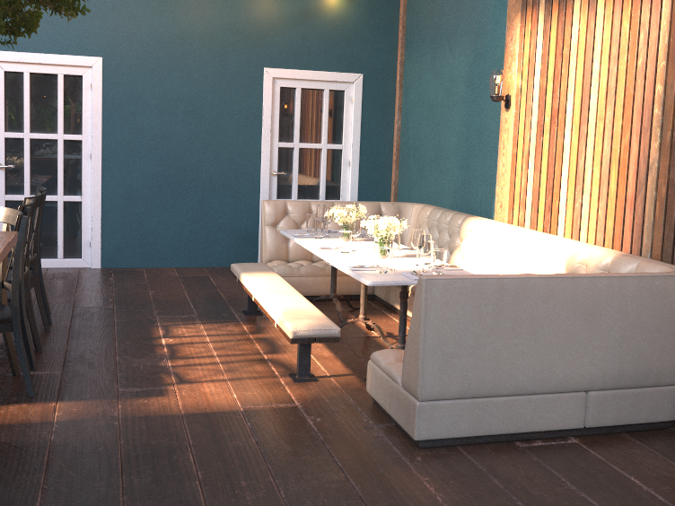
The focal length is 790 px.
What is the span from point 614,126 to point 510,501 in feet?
9.15

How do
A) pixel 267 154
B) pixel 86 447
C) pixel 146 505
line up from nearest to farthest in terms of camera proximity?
pixel 146 505 < pixel 86 447 < pixel 267 154

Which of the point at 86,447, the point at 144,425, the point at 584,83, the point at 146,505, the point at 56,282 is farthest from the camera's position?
the point at 56,282

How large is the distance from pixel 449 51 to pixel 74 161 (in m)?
4.03

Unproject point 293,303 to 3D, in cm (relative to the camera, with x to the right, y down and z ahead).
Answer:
(-29, 33, 525)

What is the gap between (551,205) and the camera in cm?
592

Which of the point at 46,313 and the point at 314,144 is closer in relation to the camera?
the point at 46,313

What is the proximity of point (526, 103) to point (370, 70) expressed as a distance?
10.0 ft

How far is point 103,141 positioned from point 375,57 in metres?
3.14

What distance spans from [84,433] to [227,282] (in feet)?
13.4

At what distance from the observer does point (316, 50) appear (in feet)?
28.7

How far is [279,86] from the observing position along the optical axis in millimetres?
8729

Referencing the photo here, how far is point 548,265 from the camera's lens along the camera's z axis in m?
5.52

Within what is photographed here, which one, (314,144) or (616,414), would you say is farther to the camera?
(314,144)

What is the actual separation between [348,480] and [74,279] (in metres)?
5.05

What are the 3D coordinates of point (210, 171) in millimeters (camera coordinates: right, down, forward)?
(-1386, -888, 8642)

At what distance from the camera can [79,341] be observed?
18.4 ft

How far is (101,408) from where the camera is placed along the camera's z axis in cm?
432

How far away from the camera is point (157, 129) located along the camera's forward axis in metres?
8.41

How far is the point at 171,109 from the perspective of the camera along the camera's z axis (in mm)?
8424

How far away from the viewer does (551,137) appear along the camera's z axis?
5.90m

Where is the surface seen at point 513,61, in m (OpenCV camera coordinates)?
(1.45, -1.57, 6.46)

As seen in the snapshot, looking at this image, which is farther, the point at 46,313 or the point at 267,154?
the point at 267,154
